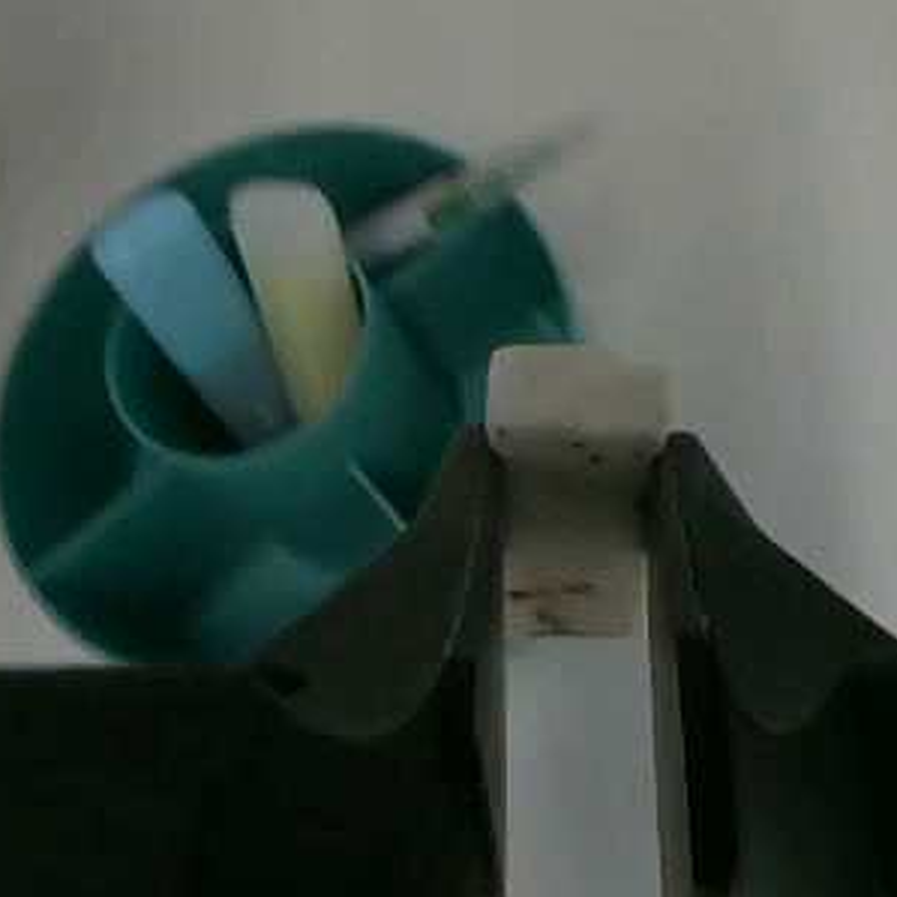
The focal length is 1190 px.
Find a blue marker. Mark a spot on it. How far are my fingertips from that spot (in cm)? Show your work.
Where the fingertips would meet: pixel (584, 465), depth: about 14.9 cm
Blue marker: pixel (154, 250), depth: about 25.6 cm
Ahead = object depth - fingertip depth = 25.6 - 14.9 = 10.7 cm
Right of the fingertips: about -9.6 cm
Down from the fingertips: about -3.1 cm
Total distance = sqrt(ahead^2 + right^2 + down^2) = sqrt(10.7^2 + (-9.6)^2 + (-3.1)^2) = 14.7 cm
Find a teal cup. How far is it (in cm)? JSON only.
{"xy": [169, 541], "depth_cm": 30.1}
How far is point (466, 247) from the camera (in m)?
0.30
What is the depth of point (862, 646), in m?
0.08
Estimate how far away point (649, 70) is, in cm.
43.9
